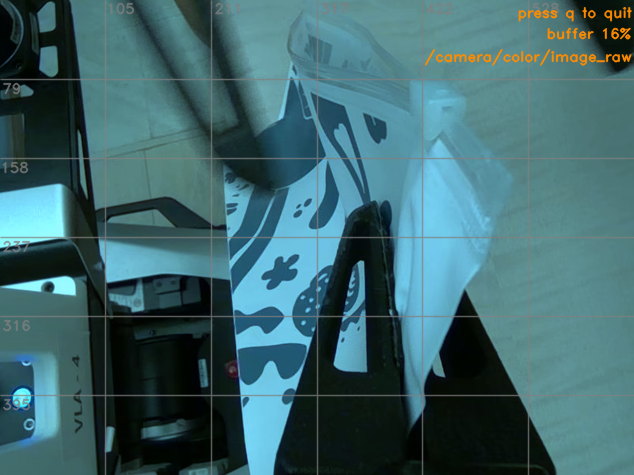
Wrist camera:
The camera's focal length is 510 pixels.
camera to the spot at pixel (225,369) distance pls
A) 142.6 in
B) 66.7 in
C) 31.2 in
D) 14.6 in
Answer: C
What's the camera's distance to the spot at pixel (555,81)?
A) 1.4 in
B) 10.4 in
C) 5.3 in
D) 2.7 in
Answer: B
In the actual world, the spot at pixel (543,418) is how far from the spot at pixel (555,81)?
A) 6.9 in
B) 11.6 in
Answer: A
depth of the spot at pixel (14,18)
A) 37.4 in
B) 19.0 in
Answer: B
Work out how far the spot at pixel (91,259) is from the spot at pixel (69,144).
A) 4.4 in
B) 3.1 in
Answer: A
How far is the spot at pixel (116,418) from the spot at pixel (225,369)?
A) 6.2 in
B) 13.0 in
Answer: B
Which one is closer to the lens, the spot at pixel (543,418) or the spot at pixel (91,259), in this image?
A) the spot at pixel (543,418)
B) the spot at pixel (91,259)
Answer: A
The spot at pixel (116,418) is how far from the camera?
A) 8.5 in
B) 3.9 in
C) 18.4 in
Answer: C
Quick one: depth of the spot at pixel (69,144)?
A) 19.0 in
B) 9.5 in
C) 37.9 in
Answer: A
